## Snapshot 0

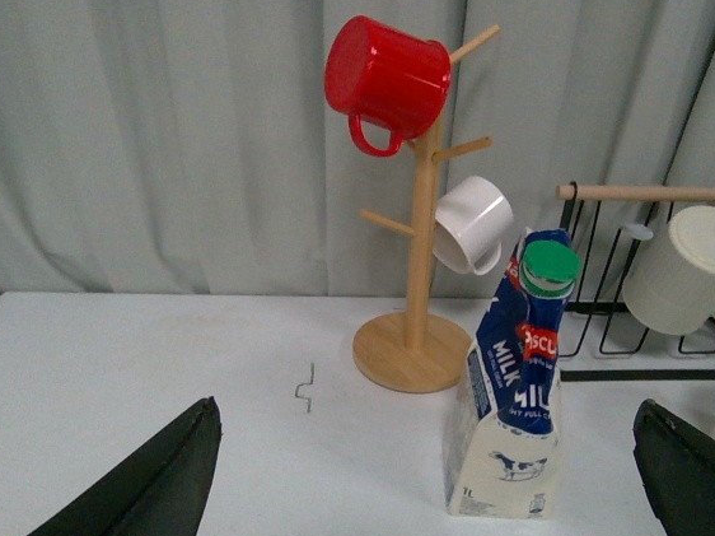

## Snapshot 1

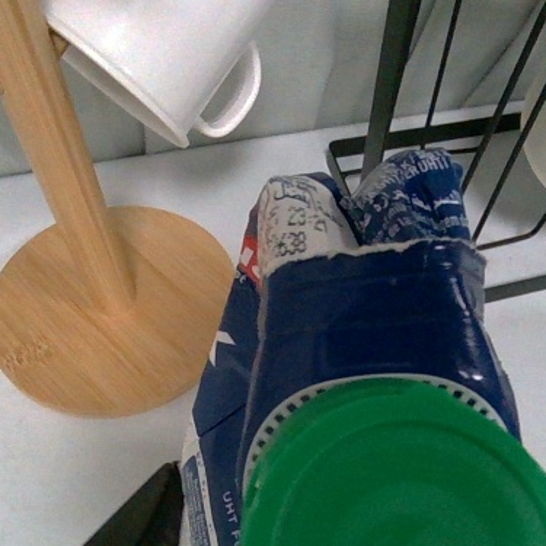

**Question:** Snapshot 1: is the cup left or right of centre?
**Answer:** left

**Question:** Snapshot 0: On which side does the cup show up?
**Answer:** right

